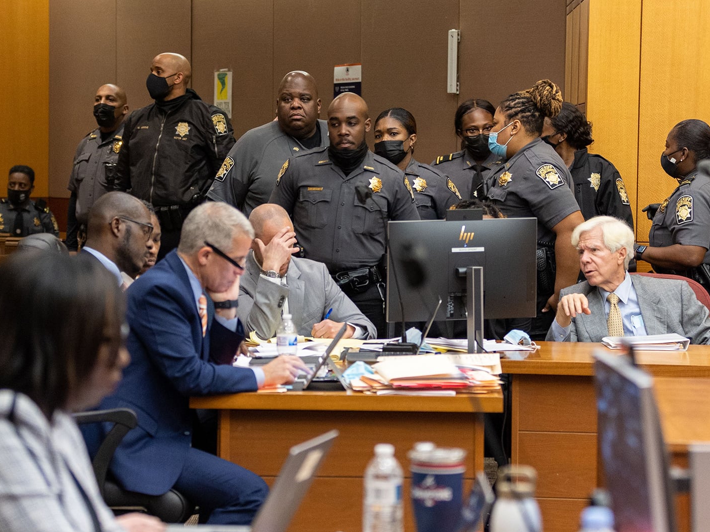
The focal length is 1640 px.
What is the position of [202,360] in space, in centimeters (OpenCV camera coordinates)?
(-42, 26, 456)

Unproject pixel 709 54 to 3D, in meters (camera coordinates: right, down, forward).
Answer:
(2.14, -1.27, 9.84)

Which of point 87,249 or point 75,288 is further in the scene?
point 87,249

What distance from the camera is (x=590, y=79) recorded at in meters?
10.1

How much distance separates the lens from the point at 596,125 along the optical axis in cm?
1009

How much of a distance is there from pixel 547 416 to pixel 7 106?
11.6 m

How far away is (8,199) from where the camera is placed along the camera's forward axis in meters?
13.6

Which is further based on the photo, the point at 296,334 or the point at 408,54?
the point at 408,54

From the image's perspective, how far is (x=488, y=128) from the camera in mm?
9667

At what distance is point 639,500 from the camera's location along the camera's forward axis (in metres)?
1.94

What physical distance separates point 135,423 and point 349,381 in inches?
29.7

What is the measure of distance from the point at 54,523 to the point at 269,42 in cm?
1175

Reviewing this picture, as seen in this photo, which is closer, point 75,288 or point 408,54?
point 75,288

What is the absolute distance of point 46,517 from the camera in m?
2.32

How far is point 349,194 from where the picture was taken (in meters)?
7.46

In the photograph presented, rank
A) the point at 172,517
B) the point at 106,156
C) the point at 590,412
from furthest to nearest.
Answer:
the point at 106,156 > the point at 590,412 > the point at 172,517

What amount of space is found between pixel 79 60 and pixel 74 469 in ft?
43.8

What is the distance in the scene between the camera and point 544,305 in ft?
25.2

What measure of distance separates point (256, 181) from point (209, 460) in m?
4.13

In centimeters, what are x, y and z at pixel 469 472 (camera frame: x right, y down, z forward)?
(31, 57, 449)

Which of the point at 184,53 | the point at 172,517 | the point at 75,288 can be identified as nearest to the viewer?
the point at 75,288

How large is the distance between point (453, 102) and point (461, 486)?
1059 centimetres

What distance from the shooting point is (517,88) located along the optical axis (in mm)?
12460
